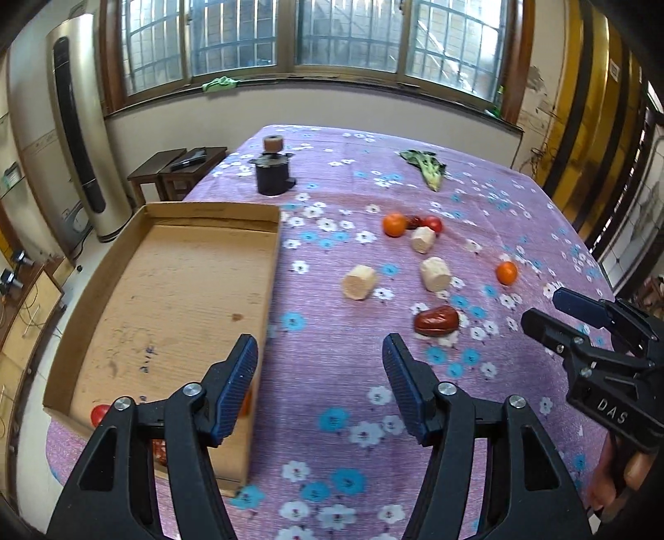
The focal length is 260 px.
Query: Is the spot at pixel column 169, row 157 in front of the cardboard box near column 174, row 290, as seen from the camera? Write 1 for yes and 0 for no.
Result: 0
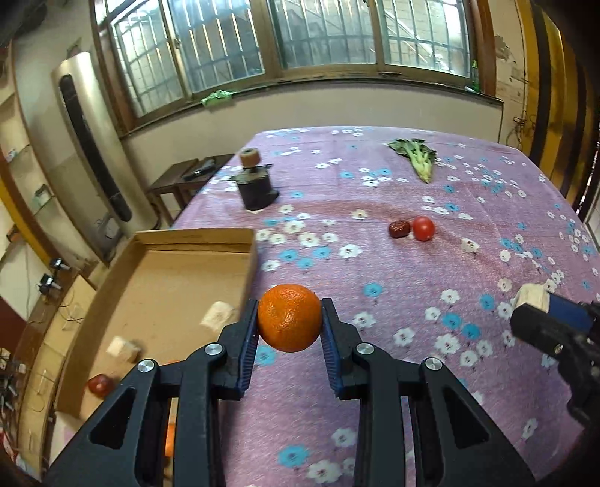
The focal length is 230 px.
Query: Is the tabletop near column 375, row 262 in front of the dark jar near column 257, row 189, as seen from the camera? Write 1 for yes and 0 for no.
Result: 1
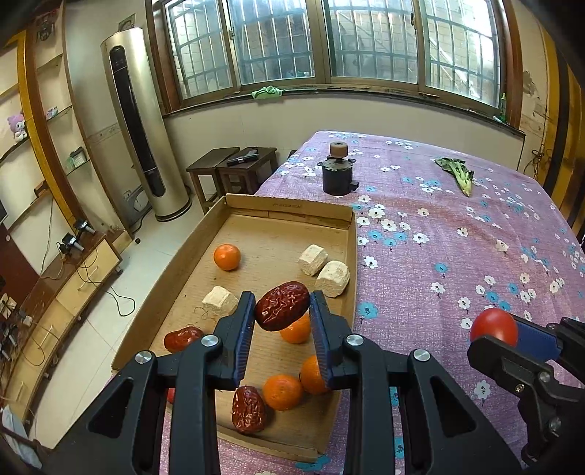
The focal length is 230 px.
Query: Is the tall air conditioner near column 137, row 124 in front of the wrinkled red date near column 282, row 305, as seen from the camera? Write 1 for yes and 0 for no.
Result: 0
